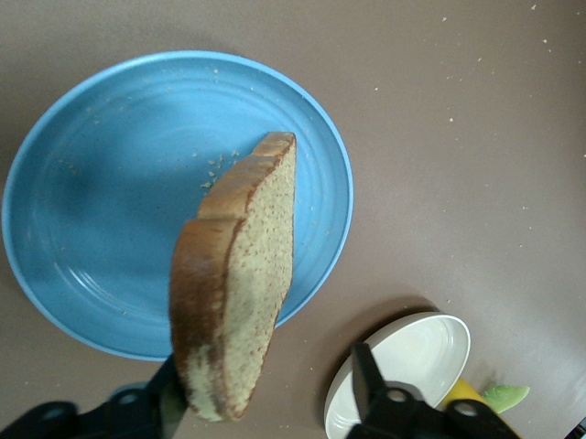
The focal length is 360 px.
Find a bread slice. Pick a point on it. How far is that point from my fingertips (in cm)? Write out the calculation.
Where the fingertips would meet: at (274, 357), depth ≈ 16.4 cm
Bread slice: at (240, 274), depth ≈ 10.5 cm
Ahead = object depth - fingertip depth = 10.5 - 16.4 = -5.9 cm
Right of the fingertips ≈ -0.6 cm
Down from the fingertips ≈ -4.7 cm
Straight-line distance = √(ahead² + right² + down²) = √((-5.9)² + (-0.6)² + (-4.7)²) = 7.6 cm
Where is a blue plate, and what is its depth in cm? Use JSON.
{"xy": [100, 202], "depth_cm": 19.5}
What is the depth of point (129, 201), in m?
0.20
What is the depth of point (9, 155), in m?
0.17
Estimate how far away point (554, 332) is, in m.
0.59
